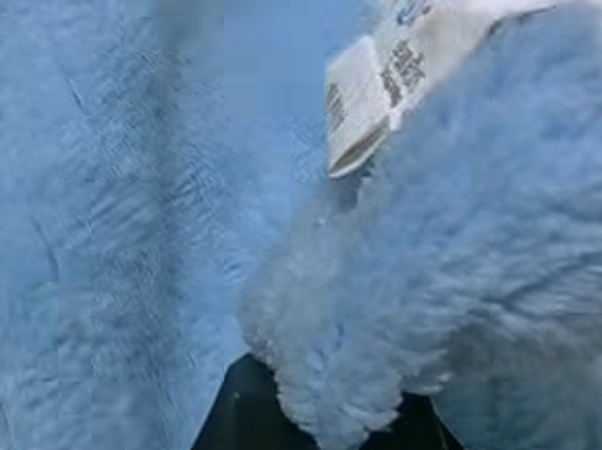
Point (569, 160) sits 6 centimeters from the camera.
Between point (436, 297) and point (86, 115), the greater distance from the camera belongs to point (86, 115).
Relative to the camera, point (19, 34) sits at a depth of 10 centimeters.
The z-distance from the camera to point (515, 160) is 7 centimeters.
